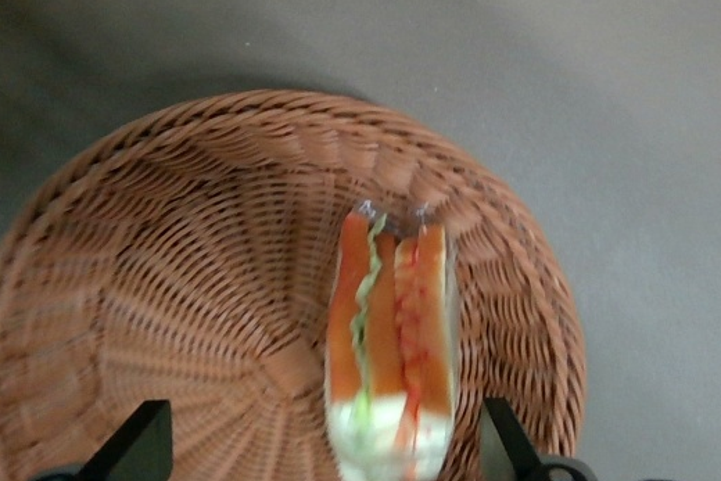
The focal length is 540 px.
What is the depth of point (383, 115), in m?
0.234
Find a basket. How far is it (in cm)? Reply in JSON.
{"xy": [164, 311], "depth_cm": 27.7}
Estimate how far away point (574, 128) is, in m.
0.291
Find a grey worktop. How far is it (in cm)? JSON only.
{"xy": [648, 63], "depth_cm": 28.9}
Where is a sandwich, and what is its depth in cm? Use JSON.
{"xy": [388, 366], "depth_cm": 21.5}
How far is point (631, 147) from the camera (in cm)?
29.4
